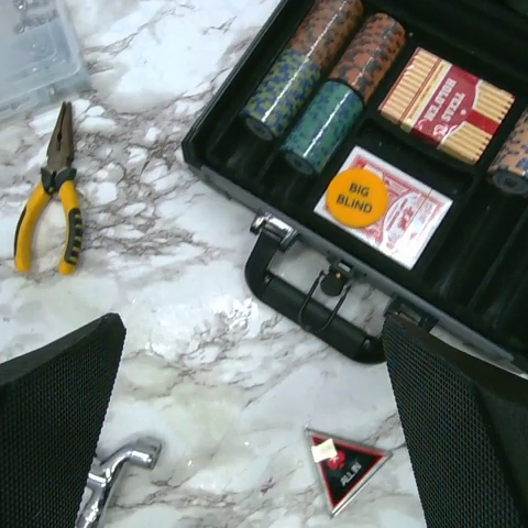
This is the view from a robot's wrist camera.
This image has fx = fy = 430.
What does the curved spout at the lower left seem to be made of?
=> It seems to be made of shiny, chrome-like metal.
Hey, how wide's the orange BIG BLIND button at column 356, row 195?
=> It's about 1.9in across.
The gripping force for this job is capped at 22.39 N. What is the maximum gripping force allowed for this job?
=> The maximum gripping force allowed is 22.39 N.
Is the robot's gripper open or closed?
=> The gripper is open, with a wide gap between its two jaws.
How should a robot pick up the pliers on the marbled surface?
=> Grip them across their padded handles and keep clear of the pointed metal jaws.
